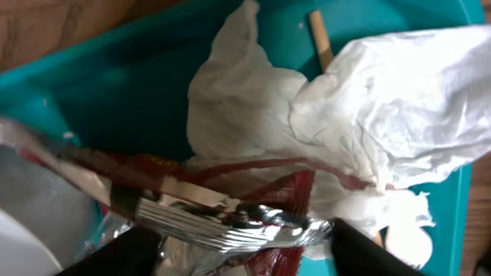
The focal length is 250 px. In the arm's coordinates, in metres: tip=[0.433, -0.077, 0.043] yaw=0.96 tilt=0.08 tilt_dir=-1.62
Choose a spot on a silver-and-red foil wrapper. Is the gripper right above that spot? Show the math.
Silver-and-red foil wrapper: at (215, 222)
Going straight down, the gripper lands at: (244, 226)
Gap right in the image ≈ -0.009 m
Gap up in the image ≈ 0.013 m
Image right, in the arm's axes = (cos(yaw), sin(yaw)) = (cos(0.96), sin(0.96)) = (0.574, 0.819)
Image up, in the arm's axes = (-sin(yaw), cos(yaw)) = (-0.819, 0.574)
Move = gap right · image right + gap up · image up = -0.009 · (0.574, 0.819) + 0.013 · (-0.819, 0.574) = (-0.016, 0.000) m
New position = tip + move = (0.433, -0.077) + (-0.016, 0.000) = (0.417, -0.077) m
Distance to move = √((-0.016)² + 0.000²) = 0.016 m
Lined up (within 0.02 m)? 0.016 < 0.02, so yes
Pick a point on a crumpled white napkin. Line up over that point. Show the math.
Crumpled white napkin: at (368, 115)
Going straight down, the gripper lands at: (244, 226)
Gap right in the image ≈ 0.043 m
Gap up in the image ≈ 0.040 m
Image right, in the arm's axes = (cos(yaw), sin(yaw)) = (cos(0.96), sin(0.96)) = (0.574, 0.819)
Image up, in the arm's axes = (-sin(yaw), cos(yaw)) = (-0.819, 0.574)
Move = gap right · image right + gap up · image up = 0.043 · (0.574, 0.819) + 0.040 · (-0.819, 0.574) = (-0.008, 0.058) m
New position = tip + move = (0.433, -0.077) + (-0.008, 0.058) = (0.425, -0.019) m
Distance to move = √((-0.008)² + 0.058²) = 0.059 m
Lined up to begin with (within 0.02 m)? 0.059 ≥ 0.02, so no
